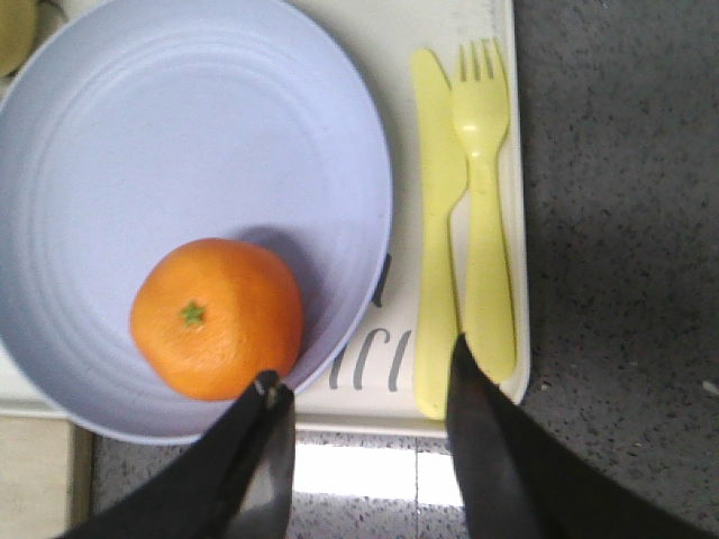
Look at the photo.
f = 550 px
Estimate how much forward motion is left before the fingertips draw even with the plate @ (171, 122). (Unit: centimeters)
21.0 cm
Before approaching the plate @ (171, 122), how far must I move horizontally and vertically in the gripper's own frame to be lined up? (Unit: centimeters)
10.5 cm left, 3.3 cm up
